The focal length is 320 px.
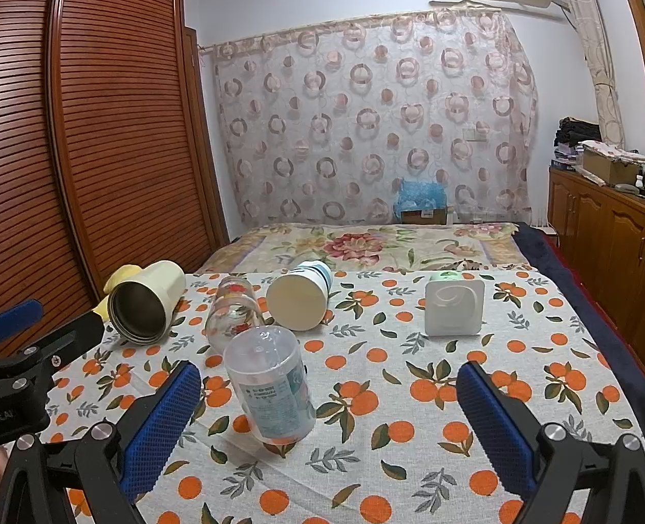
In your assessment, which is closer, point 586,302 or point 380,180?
point 586,302

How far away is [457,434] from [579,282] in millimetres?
1004

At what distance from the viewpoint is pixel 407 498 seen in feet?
0.526

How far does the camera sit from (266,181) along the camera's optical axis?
7.640ft

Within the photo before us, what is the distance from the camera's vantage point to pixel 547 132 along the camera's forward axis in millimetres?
1659

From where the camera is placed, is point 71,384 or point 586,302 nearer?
point 71,384

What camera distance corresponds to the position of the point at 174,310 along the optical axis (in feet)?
1.479

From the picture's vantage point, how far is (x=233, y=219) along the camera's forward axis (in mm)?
2453

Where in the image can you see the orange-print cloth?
(382, 444)

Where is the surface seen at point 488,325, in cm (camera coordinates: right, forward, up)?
(18.7, 31.6, -7.0)

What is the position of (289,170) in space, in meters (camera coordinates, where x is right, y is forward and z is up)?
(-0.244, 2.260, 0.676)

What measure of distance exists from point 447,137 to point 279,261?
145.7cm

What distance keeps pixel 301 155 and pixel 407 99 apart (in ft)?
2.788

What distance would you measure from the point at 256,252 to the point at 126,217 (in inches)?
22.50

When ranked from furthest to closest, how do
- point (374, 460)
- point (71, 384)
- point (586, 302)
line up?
point (586, 302), point (71, 384), point (374, 460)

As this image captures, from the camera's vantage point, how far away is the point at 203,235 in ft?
4.708

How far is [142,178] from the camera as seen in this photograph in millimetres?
1042

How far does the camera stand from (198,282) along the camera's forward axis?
53.8 centimetres
